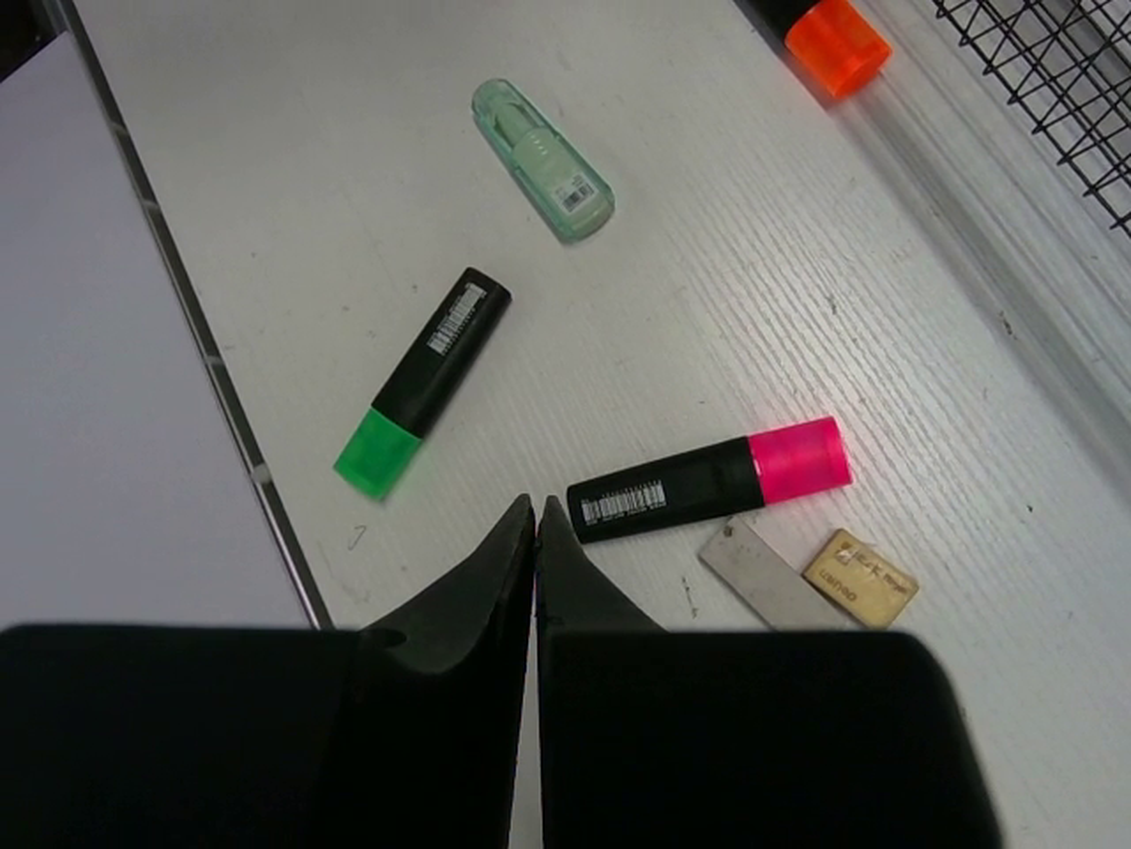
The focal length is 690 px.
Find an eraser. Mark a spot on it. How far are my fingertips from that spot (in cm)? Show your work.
Where the fingertips would meet: pixel (536, 512), depth: about 14.9 cm
Eraser: pixel (861, 577), depth: about 24.3 cm
Forward = object depth - fingertip depth = 24.3 - 14.9 = 9.4 cm
Right of the fingertips: about 11.1 cm
Down from the fingertips: about 3.4 cm
Distance = sqrt(forward^2 + right^2 + down^2) = sqrt(9.4^2 + 11.1^2 + 3.4^2) = 14.9 cm
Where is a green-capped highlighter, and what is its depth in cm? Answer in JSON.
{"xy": [425, 379], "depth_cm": 29.0}
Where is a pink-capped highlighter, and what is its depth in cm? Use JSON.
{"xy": [707, 483], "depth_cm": 25.7}
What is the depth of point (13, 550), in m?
0.348
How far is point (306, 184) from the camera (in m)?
0.333
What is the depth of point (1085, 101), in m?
0.252
